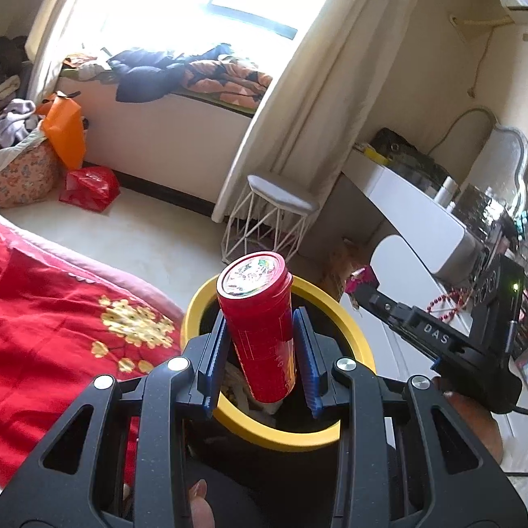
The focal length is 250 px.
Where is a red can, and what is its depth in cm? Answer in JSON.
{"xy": [259, 325], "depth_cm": 9.8}
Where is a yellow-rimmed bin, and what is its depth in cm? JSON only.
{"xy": [352, 325], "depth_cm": 37.2}
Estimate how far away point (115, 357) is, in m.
0.207
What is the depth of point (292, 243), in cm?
116.9
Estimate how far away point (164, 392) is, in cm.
6.5
